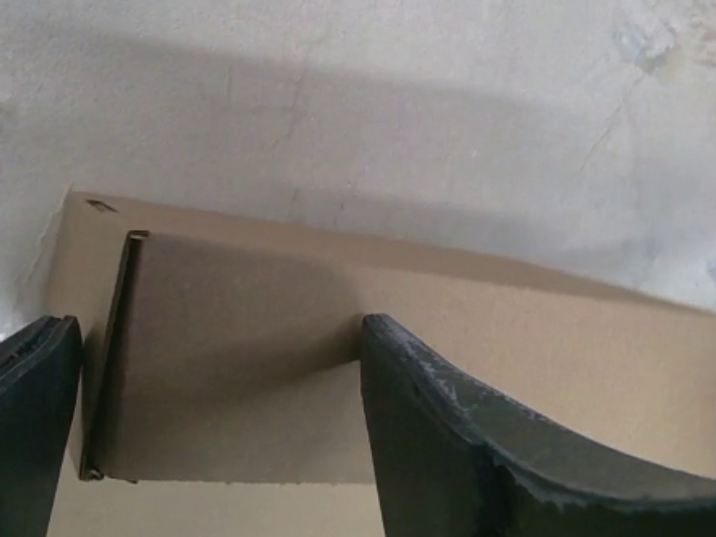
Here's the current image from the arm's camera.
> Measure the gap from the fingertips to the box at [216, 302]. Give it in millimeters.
10 mm
